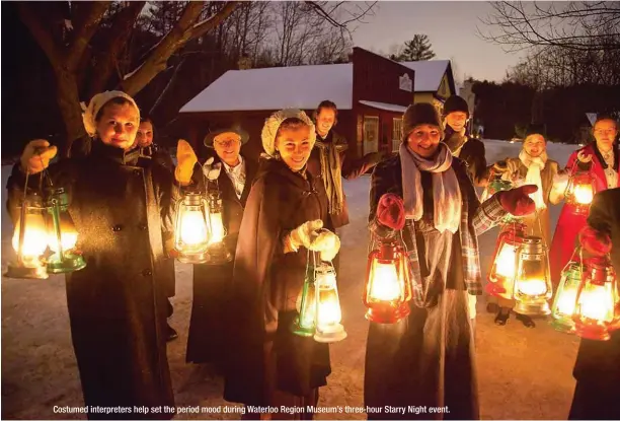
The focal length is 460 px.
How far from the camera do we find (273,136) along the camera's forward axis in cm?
333

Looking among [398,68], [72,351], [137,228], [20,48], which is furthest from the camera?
[398,68]

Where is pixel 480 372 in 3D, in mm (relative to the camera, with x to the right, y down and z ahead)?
(1640, 1558, 4457)

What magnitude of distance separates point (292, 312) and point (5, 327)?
162 inches

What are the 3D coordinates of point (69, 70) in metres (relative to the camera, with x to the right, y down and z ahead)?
(-3.83, -2.23, 7.38)

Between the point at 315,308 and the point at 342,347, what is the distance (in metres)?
2.34

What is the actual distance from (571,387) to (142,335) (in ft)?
12.4

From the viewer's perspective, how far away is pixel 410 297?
114 inches

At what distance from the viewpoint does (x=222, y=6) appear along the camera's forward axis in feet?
31.7

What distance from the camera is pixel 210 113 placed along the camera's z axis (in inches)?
891

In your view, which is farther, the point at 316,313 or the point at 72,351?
the point at 72,351

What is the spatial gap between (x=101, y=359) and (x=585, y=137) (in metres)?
42.3

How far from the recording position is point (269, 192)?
317 centimetres

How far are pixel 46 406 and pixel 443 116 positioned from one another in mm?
4514

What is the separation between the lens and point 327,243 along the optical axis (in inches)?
112

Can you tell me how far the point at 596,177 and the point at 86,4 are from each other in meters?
7.54

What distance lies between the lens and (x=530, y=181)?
4.90 m

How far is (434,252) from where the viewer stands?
3.20m

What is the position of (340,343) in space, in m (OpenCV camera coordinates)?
(0.34, 1.45, 5.08)

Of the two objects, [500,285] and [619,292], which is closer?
[619,292]

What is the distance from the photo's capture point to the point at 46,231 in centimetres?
268

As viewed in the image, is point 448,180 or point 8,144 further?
point 8,144

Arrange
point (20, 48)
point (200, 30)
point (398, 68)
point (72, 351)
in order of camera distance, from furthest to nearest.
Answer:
point (398, 68), point (20, 48), point (200, 30), point (72, 351)
